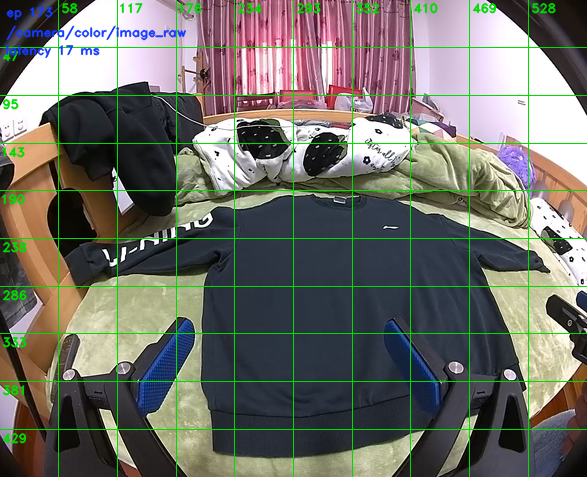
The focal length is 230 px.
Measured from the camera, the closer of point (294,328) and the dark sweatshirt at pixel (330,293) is point (294,328).
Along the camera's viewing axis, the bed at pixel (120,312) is 12.3 inches out.
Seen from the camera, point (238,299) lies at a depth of 13.9 inches.
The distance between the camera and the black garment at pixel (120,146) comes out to 13.9 inches.
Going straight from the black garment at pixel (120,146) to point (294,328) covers 19.8 inches.
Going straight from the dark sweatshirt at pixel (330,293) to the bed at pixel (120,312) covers 15.3 inches.
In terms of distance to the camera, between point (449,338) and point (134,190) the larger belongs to point (134,190).
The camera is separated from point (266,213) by 23.2 inches.
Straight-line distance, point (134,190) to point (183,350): 18.8 inches.
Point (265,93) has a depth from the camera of 77.1 inches.
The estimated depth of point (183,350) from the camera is 3.6 inches.
